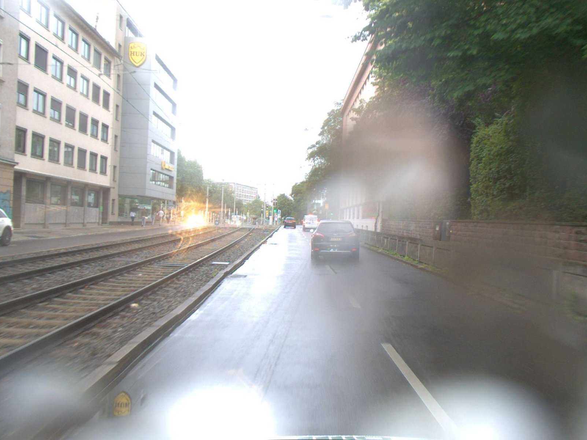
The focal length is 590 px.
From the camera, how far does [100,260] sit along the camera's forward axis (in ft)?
59.2

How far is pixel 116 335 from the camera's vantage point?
7.22 metres

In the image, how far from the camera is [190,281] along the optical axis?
1334 cm

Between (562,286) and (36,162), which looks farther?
(36,162)

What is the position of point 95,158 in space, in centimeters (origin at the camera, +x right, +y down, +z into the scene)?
(-1878, -552, 5685)

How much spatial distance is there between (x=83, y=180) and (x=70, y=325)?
47.3 m

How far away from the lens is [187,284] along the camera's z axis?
12707 millimetres

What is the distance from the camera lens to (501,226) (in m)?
18.0

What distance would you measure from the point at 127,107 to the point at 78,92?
13118 mm

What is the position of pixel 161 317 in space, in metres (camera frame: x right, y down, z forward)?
(-1.83, 1.30, 8.34)

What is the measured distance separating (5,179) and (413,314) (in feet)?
102

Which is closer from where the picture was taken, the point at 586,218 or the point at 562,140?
the point at 586,218

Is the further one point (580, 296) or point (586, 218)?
point (586, 218)

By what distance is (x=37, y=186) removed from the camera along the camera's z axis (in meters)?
45.1

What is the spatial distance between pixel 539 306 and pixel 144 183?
57737 millimetres

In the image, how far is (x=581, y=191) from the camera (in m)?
14.1

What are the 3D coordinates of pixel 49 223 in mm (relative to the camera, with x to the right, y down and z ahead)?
(-18431, 214, 45506)

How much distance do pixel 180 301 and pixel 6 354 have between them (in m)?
3.83

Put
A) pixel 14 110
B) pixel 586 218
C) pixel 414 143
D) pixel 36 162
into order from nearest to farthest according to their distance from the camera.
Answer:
pixel 586 218, pixel 414 143, pixel 14 110, pixel 36 162

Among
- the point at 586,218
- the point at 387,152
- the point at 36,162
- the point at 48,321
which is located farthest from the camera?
the point at 36,162

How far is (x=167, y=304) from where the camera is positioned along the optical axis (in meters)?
9.87

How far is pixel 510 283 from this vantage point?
1183cm

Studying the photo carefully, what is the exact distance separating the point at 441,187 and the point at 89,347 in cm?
2358
